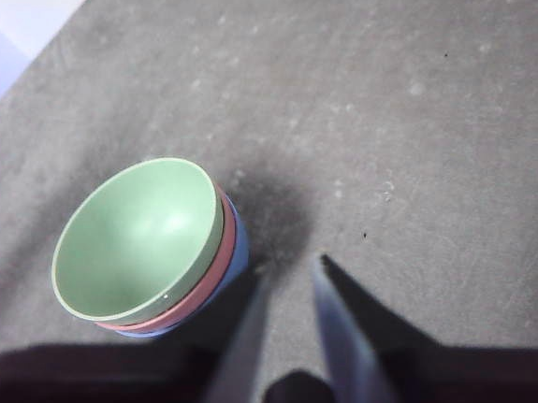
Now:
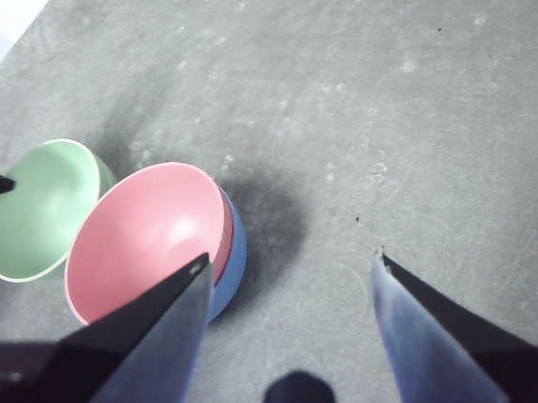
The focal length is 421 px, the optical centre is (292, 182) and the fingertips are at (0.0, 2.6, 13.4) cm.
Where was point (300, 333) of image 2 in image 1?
[306, 346]
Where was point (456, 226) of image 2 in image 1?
[461, 244]
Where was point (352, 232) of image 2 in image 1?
[359, 248]
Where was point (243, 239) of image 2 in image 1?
[246, 248]
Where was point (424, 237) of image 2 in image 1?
[430, 255]
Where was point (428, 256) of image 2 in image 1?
[434, 273]
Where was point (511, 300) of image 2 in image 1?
[516, 318]
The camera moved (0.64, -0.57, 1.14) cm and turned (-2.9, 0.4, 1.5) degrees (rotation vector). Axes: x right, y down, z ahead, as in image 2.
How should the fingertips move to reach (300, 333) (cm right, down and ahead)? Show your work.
Match in image 1: (306, 346)
Lens distortion: small
With the camera's turn undone = (306, 346) rotated by (2.9, -0.4, -1.5) degrees = (307, 322)
Disparity in y = 322 − 333 = -11 px
Pixels from centre = 322 − 182 = 140 px
Depth = (focal length × move down − pixels from centre × move ahead) / disparity = (421 × (-0.57) − 140 × 1.14) / (-11) = (-239.97 − 159.6) / (-11) = -399.57 / (-11) = 36.3 cm
Right of the camera = (x − centre x) × depth / focal length = (300 − 292) × 36.3 / 421 = 0.7 cm
Down from the camera = (y − centre y) × depth / focal length = (333 − 182) × 36.3 / 421 = 13.0 cm
From the fingertips = (right, down, depth) − fingertips = (0.7, 13.0, 36.3) − (0.0, 2.6, 13.4) = (0.7, 10.4, 22.9) cm
Would the fingertips close on that exact spot? no
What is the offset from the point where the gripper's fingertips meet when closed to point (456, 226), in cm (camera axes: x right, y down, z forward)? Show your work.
Match in image 1: (461, 244)
Lens distortion: small
With the camera's turn undone = (461, 244) rotated by (2.9, -0.4, -1.5) degrees = (458, 218)
Disparity in y = 218 − 226 = -8 px, too small to triangulate
Depth ≈ 35.4 cm
Right of the camera ≈ 13.6 cm
Down from the camera ≈ 3.7 cm
From the fingertips = (right, down, depth) − fingertips = (13.6, 3.7, 35.4) − (0.0, 2.6, 13.4) = (13.6, 1.1, 22.0) cm
Would the fingertips close on that exact spot? no
